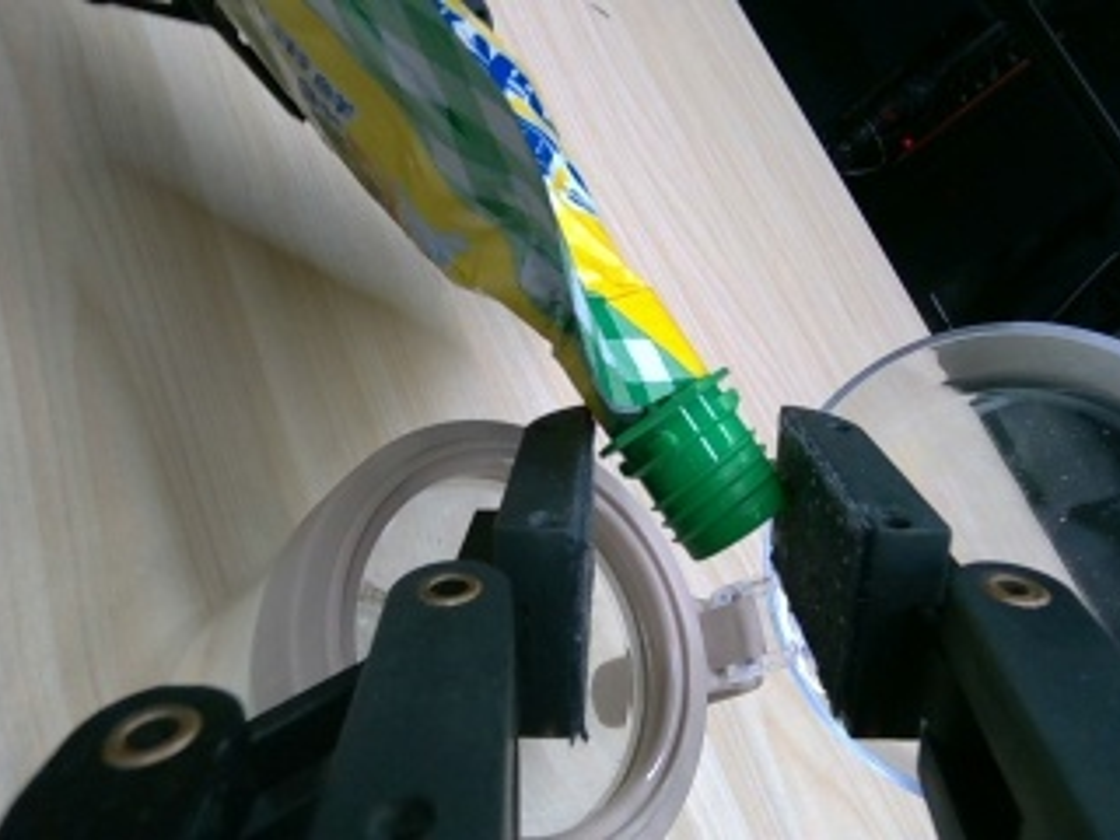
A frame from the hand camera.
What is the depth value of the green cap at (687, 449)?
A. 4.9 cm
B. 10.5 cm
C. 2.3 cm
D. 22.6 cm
B
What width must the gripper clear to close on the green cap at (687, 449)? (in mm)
17 mm
